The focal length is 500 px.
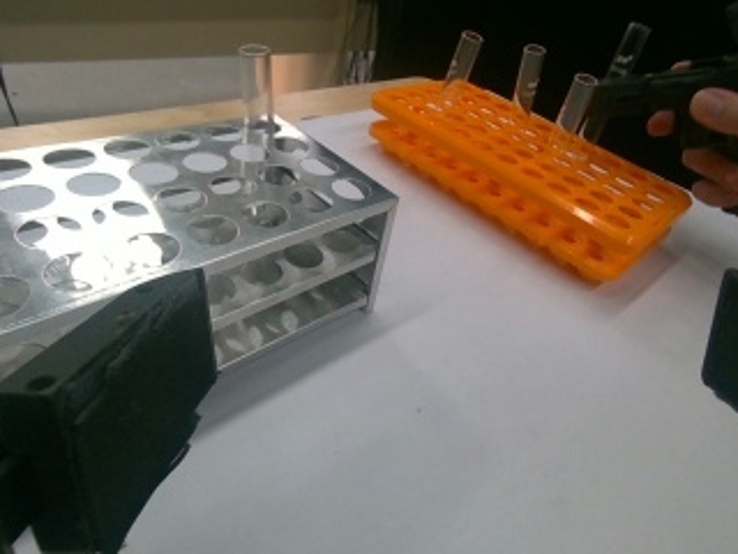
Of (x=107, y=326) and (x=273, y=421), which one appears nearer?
(x=107, y=326)

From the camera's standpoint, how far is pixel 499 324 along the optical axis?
0.954 ft

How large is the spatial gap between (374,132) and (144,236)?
274 mm

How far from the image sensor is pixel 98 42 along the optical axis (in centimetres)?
137.6

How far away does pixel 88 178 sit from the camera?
8.17 inches

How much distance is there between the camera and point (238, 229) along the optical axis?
0.650 feet

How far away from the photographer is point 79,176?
207mm

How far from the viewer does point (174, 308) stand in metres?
0.08

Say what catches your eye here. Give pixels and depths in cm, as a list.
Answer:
- metal rack (148, 218): 19.4 cm

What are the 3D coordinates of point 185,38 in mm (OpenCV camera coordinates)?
(-533, -699, 1499)

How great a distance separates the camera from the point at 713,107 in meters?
0.31

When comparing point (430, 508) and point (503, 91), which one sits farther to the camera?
point (503, 91)

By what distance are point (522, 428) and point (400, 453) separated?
0.206 feet

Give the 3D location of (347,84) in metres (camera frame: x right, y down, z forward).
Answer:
(-0.078, -0.719, 1.876)

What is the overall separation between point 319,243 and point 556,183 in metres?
0.19

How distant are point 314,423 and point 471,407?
0.08 m

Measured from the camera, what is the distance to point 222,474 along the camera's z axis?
198 mm

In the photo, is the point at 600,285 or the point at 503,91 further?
the point at 503,91
